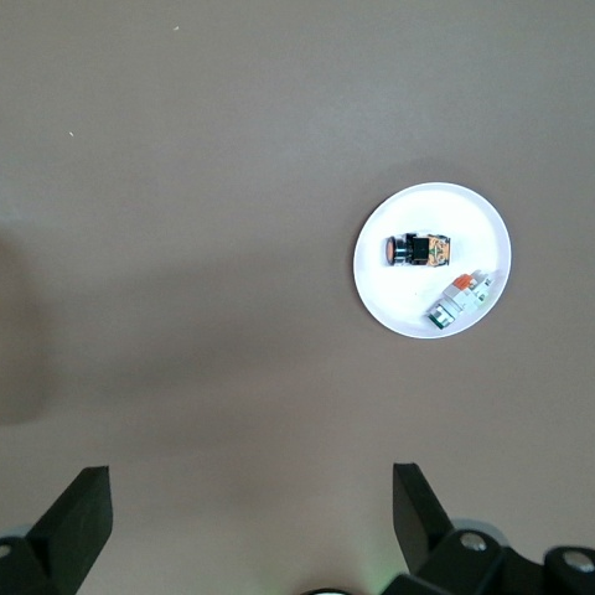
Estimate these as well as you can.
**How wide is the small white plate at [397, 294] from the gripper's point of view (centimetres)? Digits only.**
18.5

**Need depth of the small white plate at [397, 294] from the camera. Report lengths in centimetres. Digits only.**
58.4

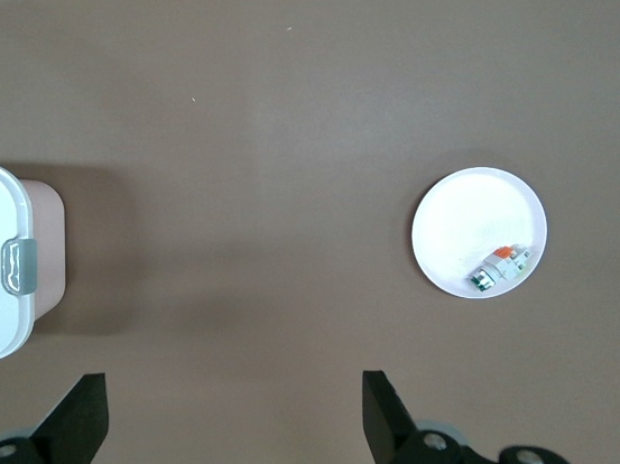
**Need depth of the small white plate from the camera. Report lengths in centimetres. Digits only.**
61.0

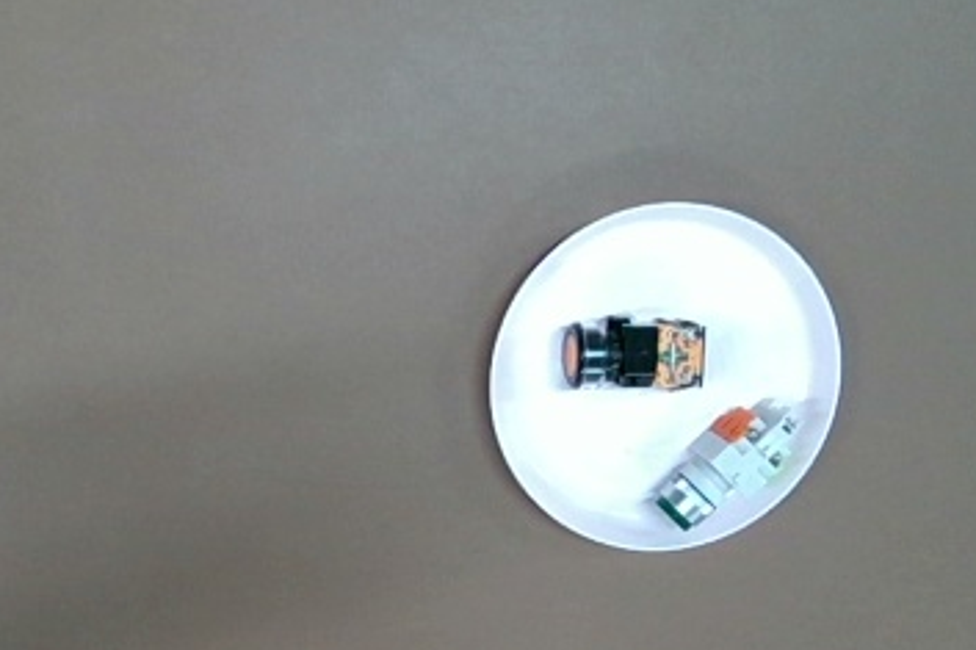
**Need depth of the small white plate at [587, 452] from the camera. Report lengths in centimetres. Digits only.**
58.4

